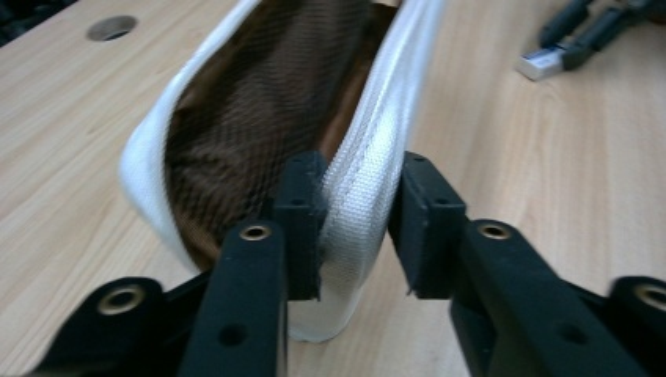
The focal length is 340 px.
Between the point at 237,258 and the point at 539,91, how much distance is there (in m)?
0.256

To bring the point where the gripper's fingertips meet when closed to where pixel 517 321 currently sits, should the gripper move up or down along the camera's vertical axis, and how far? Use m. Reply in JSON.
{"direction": "down", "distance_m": 0.025}

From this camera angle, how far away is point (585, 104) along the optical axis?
233mm

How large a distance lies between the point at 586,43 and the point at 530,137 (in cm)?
8.4

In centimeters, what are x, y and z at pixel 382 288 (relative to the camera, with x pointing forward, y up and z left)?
(16.6, -4.9, -2.4)

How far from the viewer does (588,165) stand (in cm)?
20.2

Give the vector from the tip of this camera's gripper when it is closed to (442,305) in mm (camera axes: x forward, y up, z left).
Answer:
(52, -60, -47)

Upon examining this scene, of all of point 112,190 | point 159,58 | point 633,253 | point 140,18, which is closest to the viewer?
point 633,253

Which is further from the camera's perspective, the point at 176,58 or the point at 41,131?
the point at 176,58

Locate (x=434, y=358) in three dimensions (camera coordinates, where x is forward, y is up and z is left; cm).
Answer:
(14.7, -7.4, -4.4)

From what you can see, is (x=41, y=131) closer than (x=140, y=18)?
Yes

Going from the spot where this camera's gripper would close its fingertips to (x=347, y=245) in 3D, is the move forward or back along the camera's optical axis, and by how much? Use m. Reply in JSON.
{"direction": "back", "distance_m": 0.019}

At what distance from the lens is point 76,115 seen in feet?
0.859

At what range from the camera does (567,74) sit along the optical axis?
9.94 inches

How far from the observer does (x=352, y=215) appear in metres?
0.088

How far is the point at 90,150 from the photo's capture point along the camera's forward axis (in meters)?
0.238

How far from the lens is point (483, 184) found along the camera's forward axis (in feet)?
0.651

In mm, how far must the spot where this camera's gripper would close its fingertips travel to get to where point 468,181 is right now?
120

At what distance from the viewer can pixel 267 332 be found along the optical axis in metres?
0.051

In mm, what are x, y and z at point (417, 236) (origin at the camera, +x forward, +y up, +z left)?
(82, -11, -20)

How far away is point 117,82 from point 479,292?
0.322 meters

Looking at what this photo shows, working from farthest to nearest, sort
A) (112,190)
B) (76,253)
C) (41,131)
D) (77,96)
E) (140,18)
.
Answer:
1. (140,18)
2. (77,96)
3. (41,131)
4. (112,190)
5. (76,253)

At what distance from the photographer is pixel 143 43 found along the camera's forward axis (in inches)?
12.53

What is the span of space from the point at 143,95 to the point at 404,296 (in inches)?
9.85

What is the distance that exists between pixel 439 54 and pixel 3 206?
32.4 cm

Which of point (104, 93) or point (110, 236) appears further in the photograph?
point (104, 93)

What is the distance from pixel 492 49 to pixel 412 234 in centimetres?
25.5
